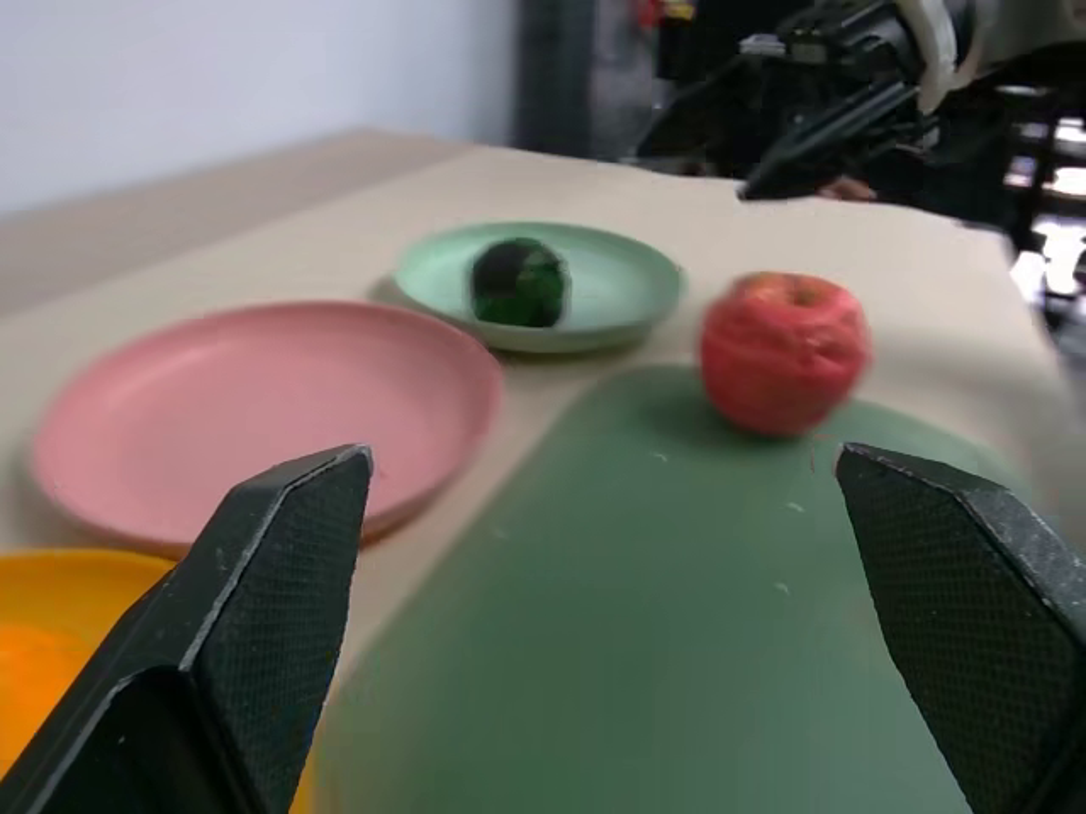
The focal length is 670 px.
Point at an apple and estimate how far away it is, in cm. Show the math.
Location: (786, 340)
Opposite edges: (699, 353), (869, 353)
Span in the image = 869 - 699 = 170 px
Actual span ~ 7.4 cm
Distance from the camera = focal length * actual span / span in the image = 670 * 7.4 / 170 = 29.2 cm
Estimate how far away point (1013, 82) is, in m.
0.303
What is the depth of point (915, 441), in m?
0.326
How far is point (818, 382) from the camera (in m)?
0.288
